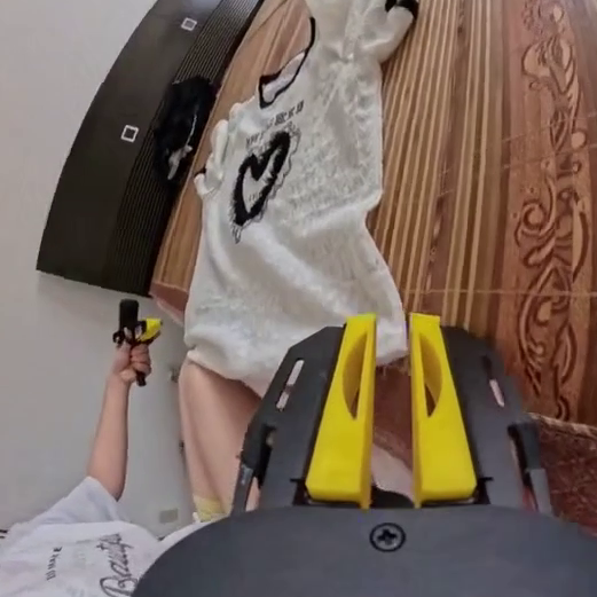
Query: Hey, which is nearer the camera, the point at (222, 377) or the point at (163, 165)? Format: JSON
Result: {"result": "point at (222, 377)"}
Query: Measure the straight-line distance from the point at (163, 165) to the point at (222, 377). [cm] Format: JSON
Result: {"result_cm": 133.8}
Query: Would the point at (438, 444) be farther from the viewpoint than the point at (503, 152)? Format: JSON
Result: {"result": false}
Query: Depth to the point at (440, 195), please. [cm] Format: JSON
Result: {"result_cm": 23.3}
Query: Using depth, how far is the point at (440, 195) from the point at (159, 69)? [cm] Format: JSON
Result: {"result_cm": 213.2}
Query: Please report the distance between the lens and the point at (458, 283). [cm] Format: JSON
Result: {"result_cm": 20.4}
